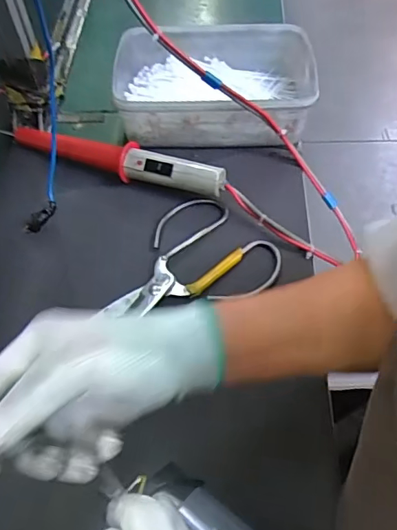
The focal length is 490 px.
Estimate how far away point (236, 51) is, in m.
0.54
